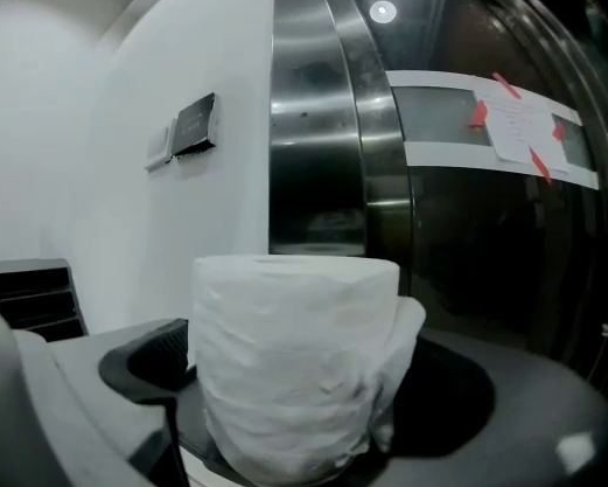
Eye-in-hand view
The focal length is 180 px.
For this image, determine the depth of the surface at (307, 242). ~132 mm
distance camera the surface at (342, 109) ~118 mm
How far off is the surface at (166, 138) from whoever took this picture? ~222 mm
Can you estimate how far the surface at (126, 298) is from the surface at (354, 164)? ~529 mm
